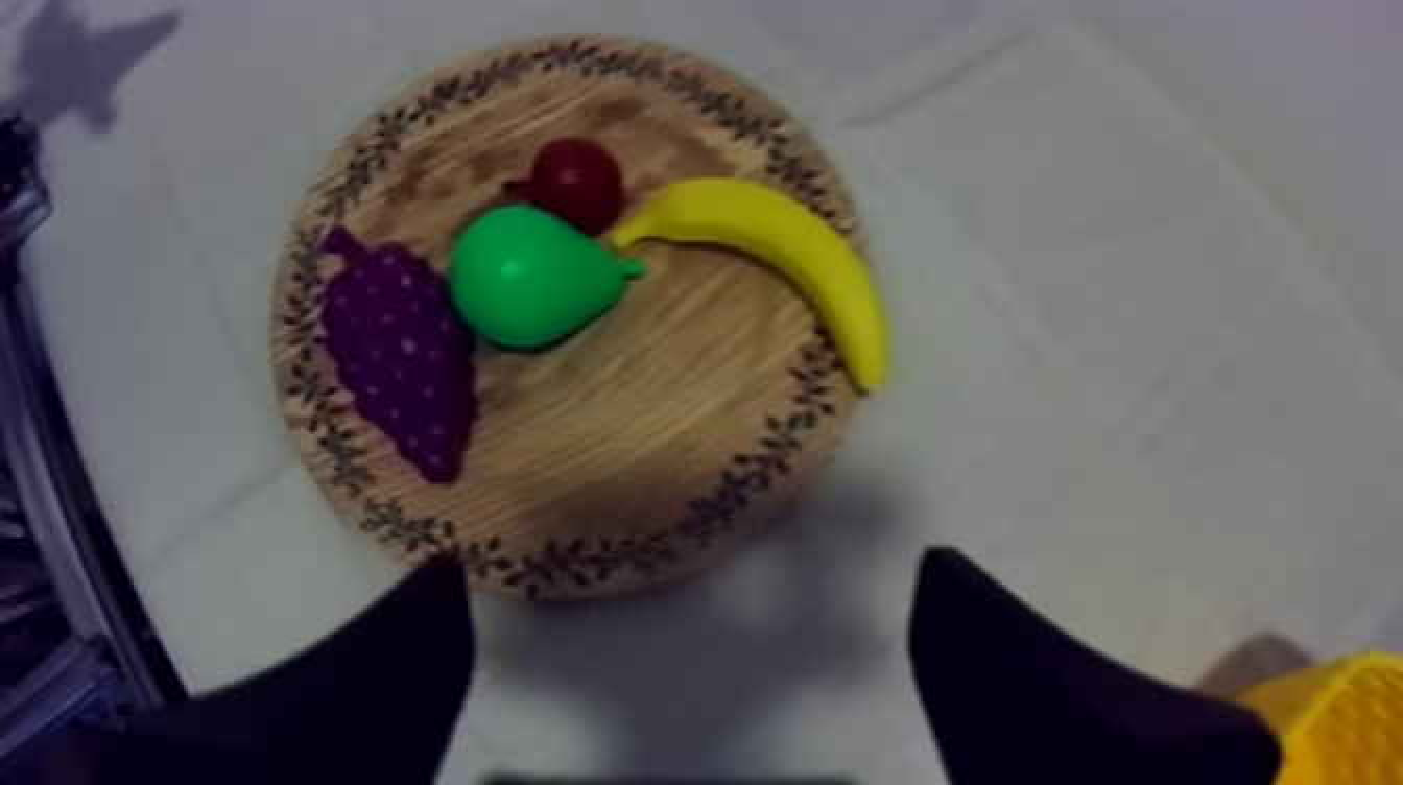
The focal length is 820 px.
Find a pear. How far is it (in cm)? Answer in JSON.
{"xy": [533, 276], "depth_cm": 34.6}
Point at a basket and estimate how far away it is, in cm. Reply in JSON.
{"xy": [1339, 721], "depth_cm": 32.0}
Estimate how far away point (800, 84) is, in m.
0.444
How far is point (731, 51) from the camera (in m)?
0.448
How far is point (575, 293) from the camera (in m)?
0.359
